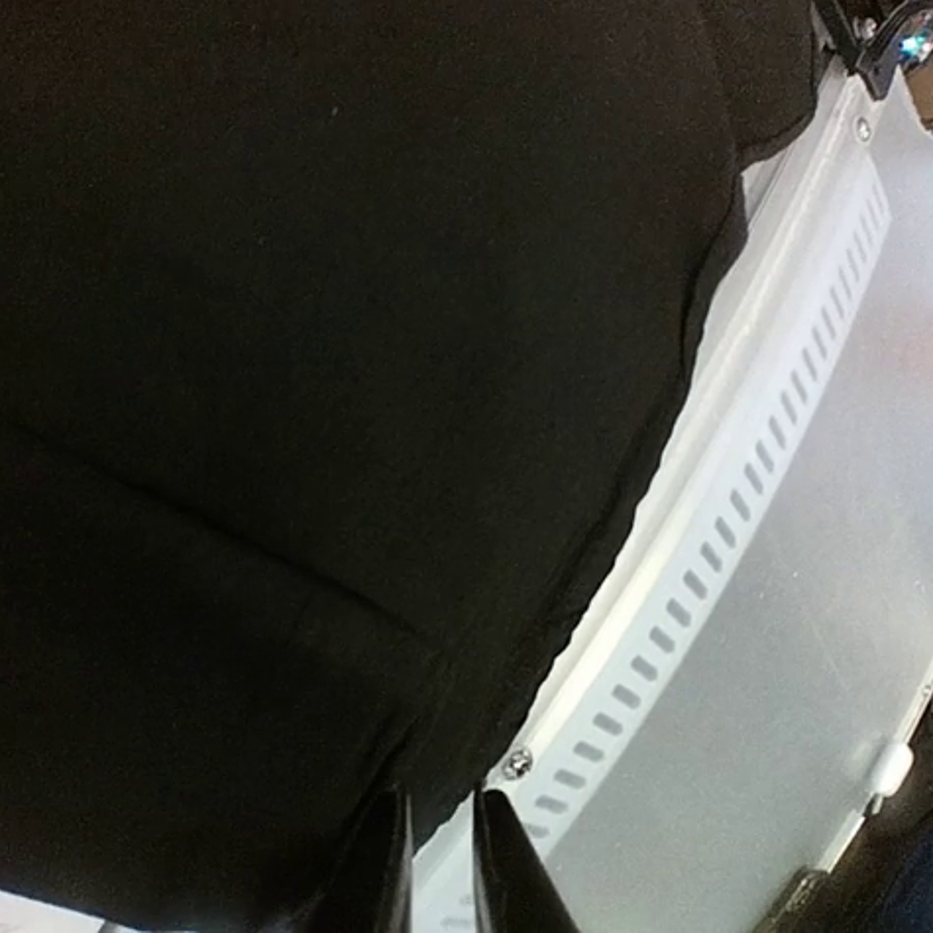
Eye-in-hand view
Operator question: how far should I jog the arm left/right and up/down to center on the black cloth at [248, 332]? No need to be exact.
3 cm left and 6 cm up to line up with the black cloth at [248, 332].
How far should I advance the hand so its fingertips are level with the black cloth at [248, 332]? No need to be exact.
Looks like 5 cm.
